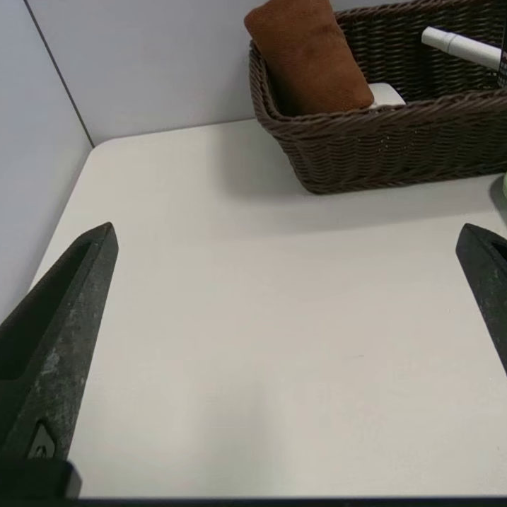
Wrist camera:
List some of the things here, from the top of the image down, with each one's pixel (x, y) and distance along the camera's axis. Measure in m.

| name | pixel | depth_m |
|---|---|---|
| white tube | [489, 56] | 0.416 |
| white plastic object | [384, 94] | 0.460 |

